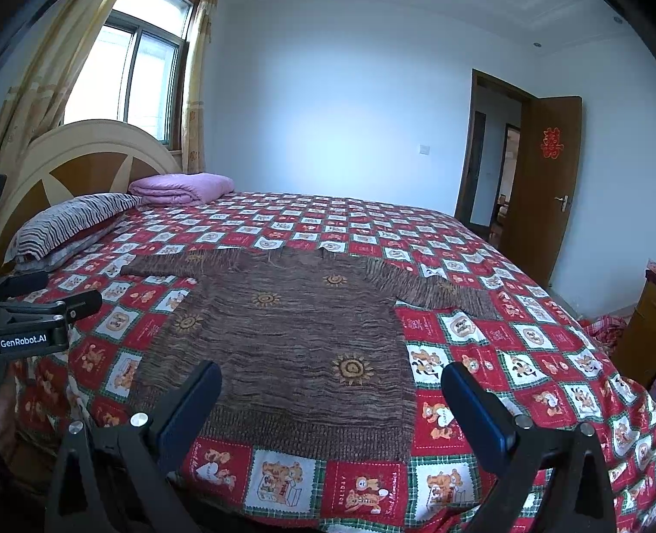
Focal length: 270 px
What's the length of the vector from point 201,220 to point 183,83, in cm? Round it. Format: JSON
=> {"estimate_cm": 151}
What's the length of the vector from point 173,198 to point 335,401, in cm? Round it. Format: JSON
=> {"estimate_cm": 131}
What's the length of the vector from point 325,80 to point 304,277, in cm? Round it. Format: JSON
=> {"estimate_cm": 228}
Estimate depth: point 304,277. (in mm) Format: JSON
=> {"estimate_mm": 574}
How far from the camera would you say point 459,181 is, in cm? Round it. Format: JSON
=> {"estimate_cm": 232}
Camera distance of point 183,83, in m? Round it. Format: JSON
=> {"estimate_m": 1.47}
